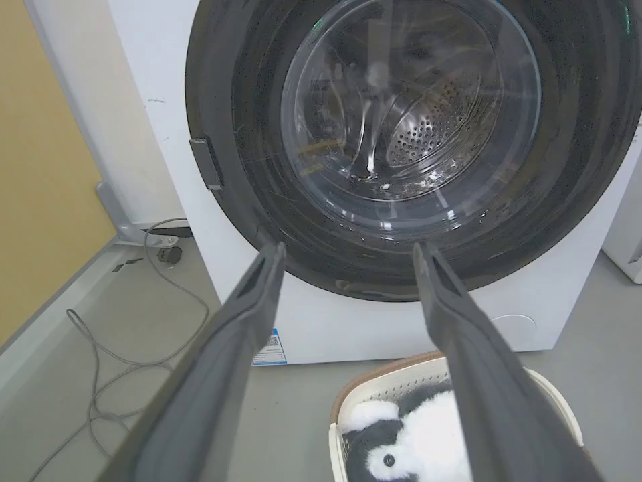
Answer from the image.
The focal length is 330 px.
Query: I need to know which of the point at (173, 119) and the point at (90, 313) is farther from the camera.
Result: point at (90, 313)
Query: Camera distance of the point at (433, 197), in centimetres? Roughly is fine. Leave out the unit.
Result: 45
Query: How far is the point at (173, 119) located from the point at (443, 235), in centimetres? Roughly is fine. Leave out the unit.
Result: 37
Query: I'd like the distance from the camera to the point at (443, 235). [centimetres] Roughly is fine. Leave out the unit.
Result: 44
